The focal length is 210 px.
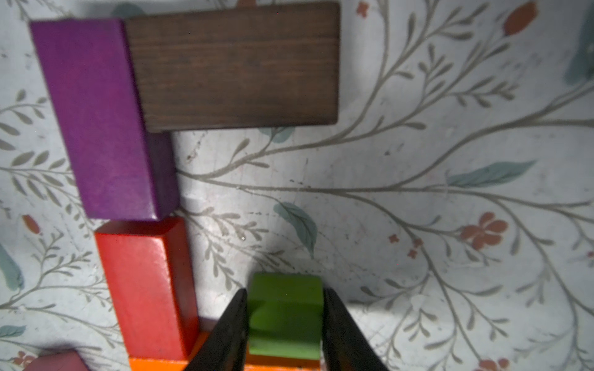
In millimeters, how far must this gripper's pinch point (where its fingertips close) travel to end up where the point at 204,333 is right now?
49

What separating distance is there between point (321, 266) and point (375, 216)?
31 millimetres

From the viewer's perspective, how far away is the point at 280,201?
85mm

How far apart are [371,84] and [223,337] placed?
0.092 m

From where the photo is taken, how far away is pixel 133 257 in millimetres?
80

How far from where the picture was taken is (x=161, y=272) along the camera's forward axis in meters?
0.081

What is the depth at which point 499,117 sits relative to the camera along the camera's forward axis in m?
0.071

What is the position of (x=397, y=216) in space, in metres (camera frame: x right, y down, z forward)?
(0.044, 0.013, 0.083)

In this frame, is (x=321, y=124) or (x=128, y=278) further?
(x=128, y=278)

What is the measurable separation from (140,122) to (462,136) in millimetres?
108

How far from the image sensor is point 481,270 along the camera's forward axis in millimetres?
87

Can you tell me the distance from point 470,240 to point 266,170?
0.086 m

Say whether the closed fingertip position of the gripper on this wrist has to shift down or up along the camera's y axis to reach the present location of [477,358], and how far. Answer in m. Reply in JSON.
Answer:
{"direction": "down", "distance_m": 0.029}

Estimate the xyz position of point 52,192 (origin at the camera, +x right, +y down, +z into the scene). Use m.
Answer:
(-0.103, 0.004, 0.091)

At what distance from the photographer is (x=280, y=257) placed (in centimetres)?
9.2

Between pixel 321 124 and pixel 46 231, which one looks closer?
pixel 321 124

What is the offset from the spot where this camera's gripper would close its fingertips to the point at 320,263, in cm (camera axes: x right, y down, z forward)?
(1.4, -1.7, -0.4)

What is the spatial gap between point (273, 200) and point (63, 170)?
0.293 ft

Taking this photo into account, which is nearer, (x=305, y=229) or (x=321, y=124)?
(x=321, y=124)

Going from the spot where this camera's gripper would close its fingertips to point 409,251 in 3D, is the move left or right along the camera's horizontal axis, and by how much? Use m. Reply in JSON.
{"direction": "right", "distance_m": 0.050}

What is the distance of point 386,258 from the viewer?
8.9 cm

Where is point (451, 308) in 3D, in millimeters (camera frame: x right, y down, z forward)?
(74, 53, 94)

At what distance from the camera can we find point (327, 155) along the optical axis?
0.078 m

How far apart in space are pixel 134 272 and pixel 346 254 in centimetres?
8.6

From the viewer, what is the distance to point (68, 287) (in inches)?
4.13
